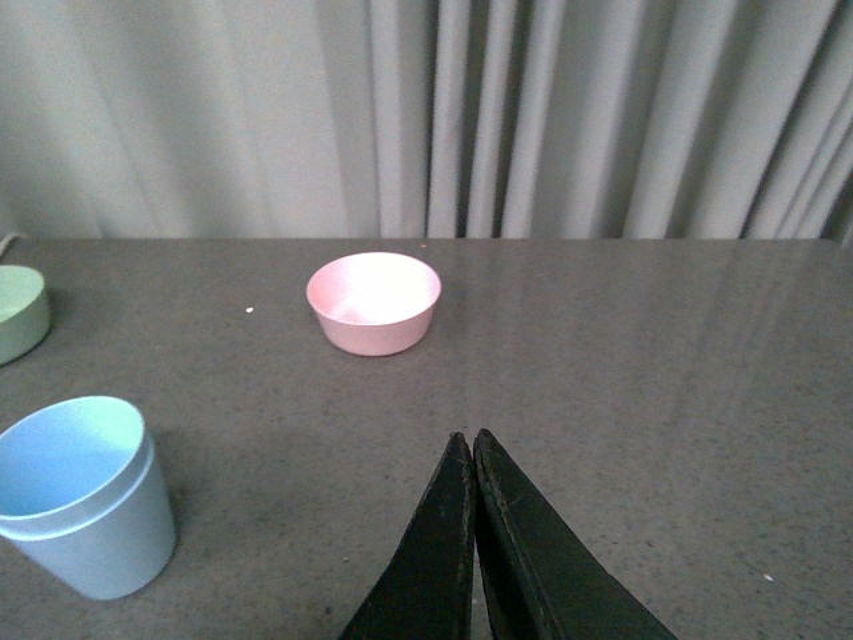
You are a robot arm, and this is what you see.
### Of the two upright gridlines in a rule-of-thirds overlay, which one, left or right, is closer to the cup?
left

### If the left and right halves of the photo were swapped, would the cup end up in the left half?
no

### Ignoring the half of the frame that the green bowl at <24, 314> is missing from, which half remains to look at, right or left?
left

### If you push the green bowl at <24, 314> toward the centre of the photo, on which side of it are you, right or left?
left

